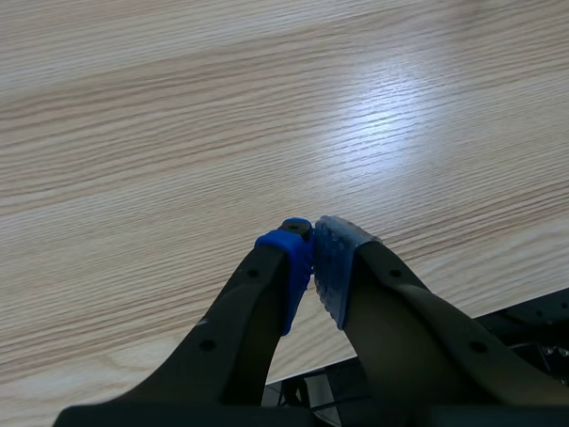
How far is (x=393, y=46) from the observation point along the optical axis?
238 millimetres

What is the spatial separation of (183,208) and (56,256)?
7.2 centimetres

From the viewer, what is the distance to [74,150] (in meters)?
0.21

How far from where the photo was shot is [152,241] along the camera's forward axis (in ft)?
0.65

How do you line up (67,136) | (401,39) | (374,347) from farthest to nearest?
(401,39)
(67,136)
(374,347)

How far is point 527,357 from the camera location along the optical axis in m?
0.36

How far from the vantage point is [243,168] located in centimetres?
21.2

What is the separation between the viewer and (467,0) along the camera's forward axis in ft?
0.82

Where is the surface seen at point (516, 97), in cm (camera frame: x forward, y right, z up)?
(22.6, 14.3, 7.2)

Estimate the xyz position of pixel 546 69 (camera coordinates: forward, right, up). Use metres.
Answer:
(0.232, 0.166, 0.091)

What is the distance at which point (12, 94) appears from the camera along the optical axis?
22.7 centimetres

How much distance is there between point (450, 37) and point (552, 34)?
0.219ft

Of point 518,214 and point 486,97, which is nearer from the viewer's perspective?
point 518,214

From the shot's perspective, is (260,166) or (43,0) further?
(43,0)

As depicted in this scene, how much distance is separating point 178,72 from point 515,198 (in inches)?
8.42

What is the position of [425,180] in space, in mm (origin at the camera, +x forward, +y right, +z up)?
(209, 80, 19)

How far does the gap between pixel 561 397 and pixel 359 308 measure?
4.9 centimetres

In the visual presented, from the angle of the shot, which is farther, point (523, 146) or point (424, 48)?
point (424, 48)

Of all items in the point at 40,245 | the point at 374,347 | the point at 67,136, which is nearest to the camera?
the point at 374,347

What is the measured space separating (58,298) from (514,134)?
10.66 inches

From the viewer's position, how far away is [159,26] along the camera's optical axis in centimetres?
24.4

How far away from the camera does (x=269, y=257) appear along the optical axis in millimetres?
98

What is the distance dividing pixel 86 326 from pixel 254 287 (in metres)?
0.14
